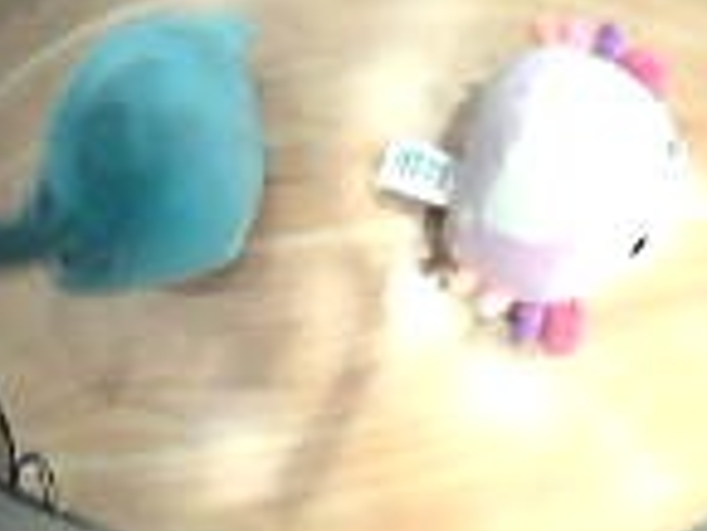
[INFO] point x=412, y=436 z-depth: 8.2 inches
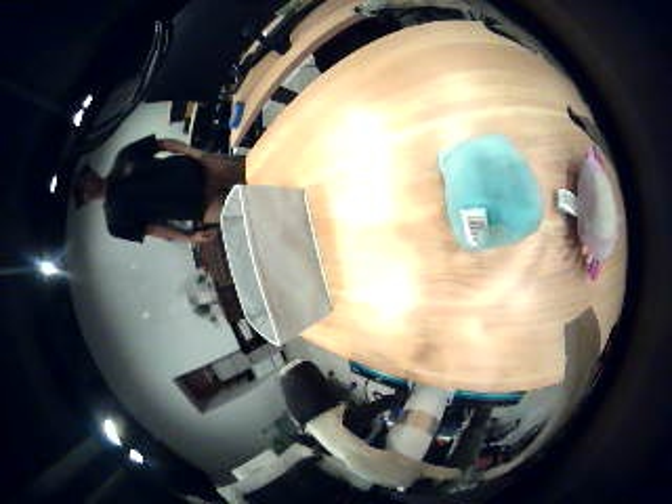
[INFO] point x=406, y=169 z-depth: 8.5 inches
